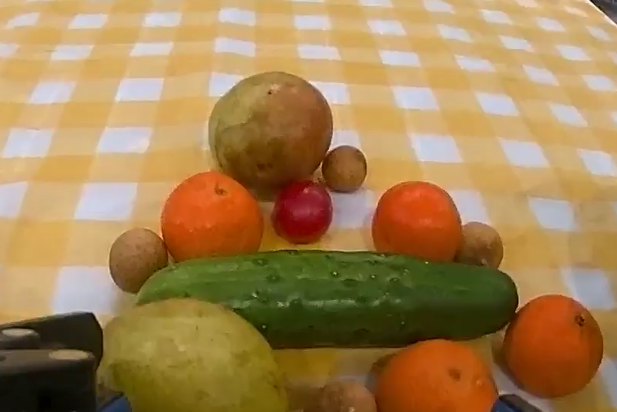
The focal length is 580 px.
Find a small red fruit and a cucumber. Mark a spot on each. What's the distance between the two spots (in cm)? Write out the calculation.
Small red fruit: at (302, 214), depth ≈ 26.8 cm
Cucumber: at (302, 297), depth ≈ 21.6 cm
Difference across the image ≈ 3.5 cm
Depth difference = 26.8 − 21.6 = 5.2 cm
Distance = √(difference across the image² + depth difference²) = √(3.5² + 5.2²) = 6.3 cm
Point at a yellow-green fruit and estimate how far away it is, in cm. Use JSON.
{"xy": [199, 377], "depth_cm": 16.5}
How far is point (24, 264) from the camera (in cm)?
25.1
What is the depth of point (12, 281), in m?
0.243
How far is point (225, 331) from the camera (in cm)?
17.6
